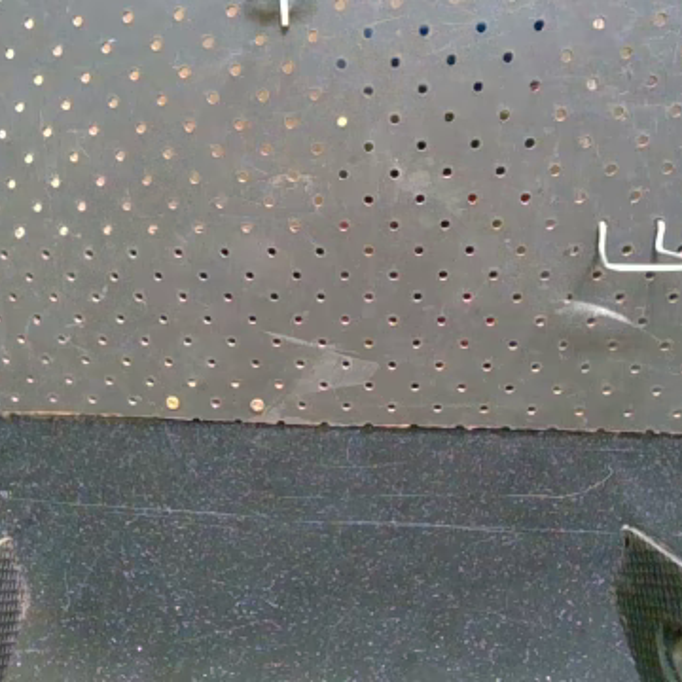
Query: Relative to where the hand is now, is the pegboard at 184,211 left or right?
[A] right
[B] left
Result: [B] left
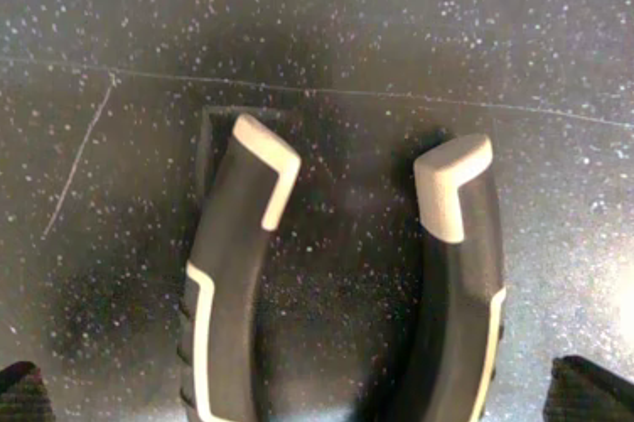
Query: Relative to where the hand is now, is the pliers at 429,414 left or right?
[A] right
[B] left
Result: [A] right
